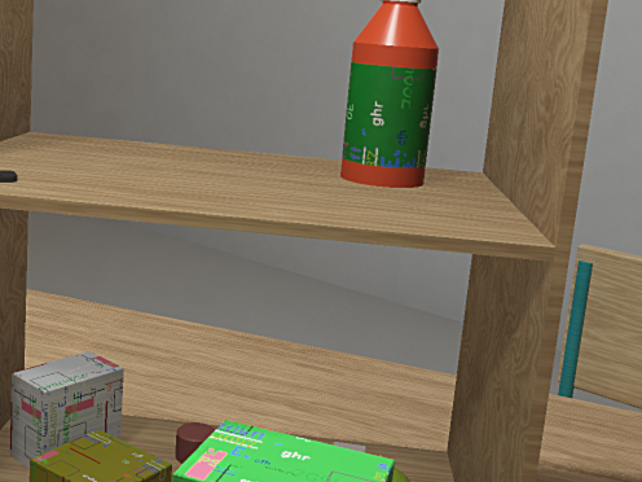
Which one's nearer, the spot at pixel (174, 195) or the spot at pixel (214, 464)?
[a] the spot at pixel (214, 464)
[b] the spot at pixel (174, 195)
a
Tell me: the spot at pixel (624, 296) or the spot at pixel (386, 150), which is nearer the camera?
[a] the spot at pixel (624, 296)
[b] the spot at pixel (386, 150)
b
How far does the box @ (64, 403) lie from the point of view of this shot?
[a] 69.3 centimetres
[b] 120.2 centimetres
a
Compute the norm of the vector from the box @ (64, 403) to the bottle @ (391, 93).
[a] 35.8 centimetres
[b] 19.8 centimetres
a
Which sits in front relative to the camera, the bottle @ (391, 93) or the spot at pixel (227, 447)?
[a] the bottle @ (391, 93)
[b] the spot at pixel (227, 447)
b
Say how far the spot at pixel (214, 464) is from the spot at pixel (624, 296).
[a] 142.5 centimetres
[b] 86.2 centimetres
[c] 52.1 centimetres
a
What's the straight distance from the spot at pixel (333, 178) over to the spot at pixel (227, 447)?
[a] 14.1 centimetres
[b] 53.0 centimetres
[c] 7.3 centimetres
[d] 27.3 centimetres
d
Range to the spot at pixel (333, 178)?
[a] 131.4 centimetres
[b] 65.8 centimetres
[c] 185.7 centimetres
[d] 93.0 centimetres
b
